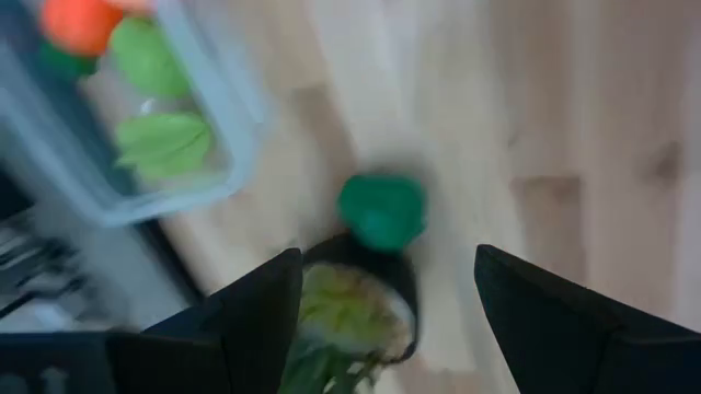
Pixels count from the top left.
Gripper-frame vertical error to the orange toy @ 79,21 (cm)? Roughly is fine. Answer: up: 9 centimeters
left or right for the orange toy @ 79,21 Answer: left
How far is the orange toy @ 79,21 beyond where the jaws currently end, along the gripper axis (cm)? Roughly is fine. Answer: 14 centimeters
